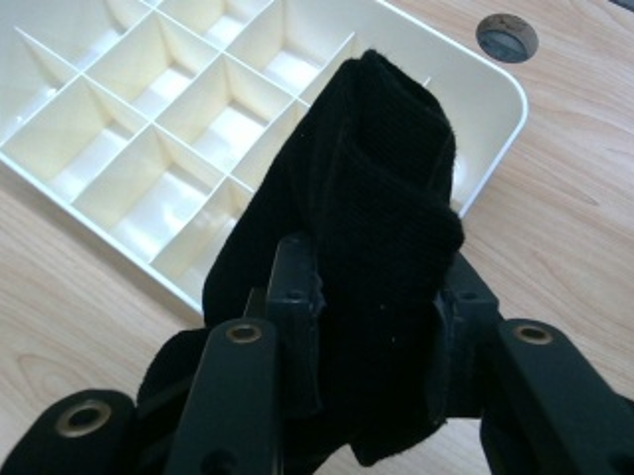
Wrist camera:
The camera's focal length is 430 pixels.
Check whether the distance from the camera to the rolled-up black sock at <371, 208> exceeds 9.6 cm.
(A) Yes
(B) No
(B) No
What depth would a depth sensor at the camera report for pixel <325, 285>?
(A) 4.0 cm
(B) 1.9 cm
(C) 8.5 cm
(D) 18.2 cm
(C) 8.5 cm
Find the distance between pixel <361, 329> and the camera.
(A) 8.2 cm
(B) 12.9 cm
(A) 8.2 cm
